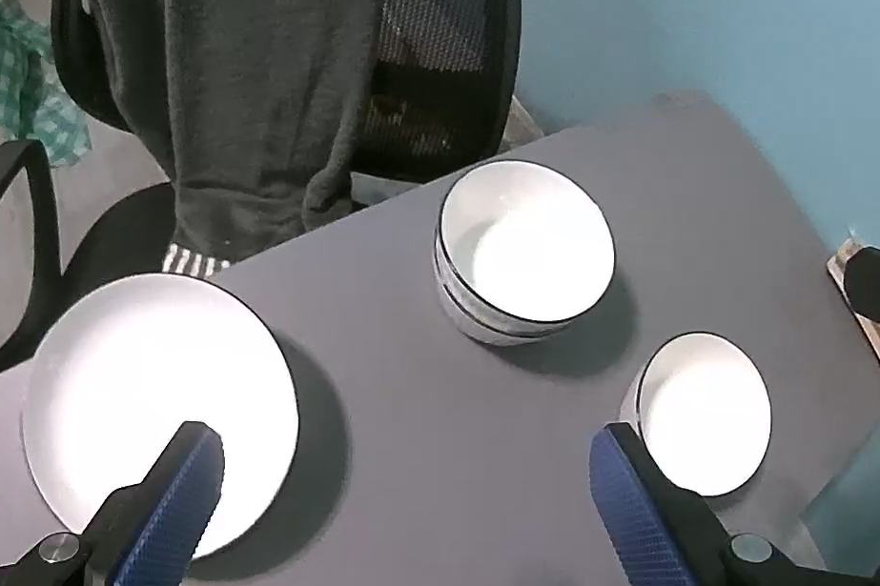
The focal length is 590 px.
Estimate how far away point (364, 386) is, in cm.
36.3
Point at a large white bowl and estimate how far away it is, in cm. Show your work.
Pixel: (521, 247)
Edges: (524, 161), (524, 342)
Size in the image = 342 - 161 = 181 px
Real size ≈ 11.4 cm
Distance from the camera = focal length · real size / size in the image = 590 · 11.4 / 181 = 37.2 cm
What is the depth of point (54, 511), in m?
0.263
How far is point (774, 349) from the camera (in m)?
0.407
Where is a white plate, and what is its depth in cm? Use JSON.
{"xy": [150, 354], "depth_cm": 33.7}
